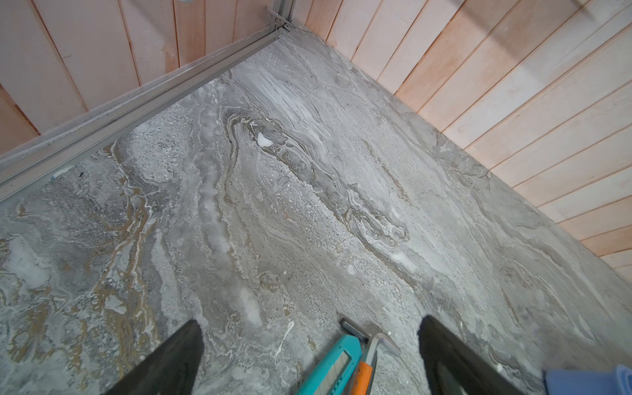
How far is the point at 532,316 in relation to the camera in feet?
1.090

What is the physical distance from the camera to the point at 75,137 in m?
0.241

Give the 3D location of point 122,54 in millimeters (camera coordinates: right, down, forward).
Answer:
(-220, -163, 260)

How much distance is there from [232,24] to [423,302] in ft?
1.646

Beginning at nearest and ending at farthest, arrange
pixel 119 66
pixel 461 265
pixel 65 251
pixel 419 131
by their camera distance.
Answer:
pixel 65 251, pixel 119 66, pixel 461 265, pixel 419 131

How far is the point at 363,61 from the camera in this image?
48.6cm

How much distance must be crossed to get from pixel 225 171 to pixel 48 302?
0.524ft

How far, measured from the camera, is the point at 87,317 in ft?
0.511

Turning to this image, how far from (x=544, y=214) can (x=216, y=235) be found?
67.7cm

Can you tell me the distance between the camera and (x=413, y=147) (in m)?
0.412

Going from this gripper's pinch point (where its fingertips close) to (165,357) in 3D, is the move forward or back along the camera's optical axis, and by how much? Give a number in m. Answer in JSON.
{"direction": "back", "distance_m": 0.022}

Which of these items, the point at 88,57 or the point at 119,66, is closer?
the point at 88,57

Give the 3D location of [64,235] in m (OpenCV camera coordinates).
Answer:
(-0.190, 0.023, 0.171)

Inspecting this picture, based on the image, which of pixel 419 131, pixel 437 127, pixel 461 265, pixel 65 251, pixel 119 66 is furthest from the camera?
pixel 437 127

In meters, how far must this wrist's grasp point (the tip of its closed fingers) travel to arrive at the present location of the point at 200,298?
0.131

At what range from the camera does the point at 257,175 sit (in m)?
0.259

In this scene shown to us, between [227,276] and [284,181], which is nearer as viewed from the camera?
[227,276]

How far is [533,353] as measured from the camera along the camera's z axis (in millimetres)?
300

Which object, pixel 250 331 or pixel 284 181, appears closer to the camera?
pixel 250 331

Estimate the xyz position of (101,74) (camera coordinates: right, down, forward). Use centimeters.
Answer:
(-23.7, -13.7, 25.2)

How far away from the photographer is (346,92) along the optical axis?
40.8 cm

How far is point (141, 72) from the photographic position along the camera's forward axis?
0.291 meters

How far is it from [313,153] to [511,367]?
1.170 feet

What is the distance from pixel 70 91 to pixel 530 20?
642 millimetres

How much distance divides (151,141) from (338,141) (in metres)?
0.237

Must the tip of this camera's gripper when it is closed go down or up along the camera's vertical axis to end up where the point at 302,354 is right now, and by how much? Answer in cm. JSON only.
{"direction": "down", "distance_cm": 7.5}

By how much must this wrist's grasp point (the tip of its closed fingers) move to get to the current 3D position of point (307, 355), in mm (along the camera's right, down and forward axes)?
(-1, 76, 104)
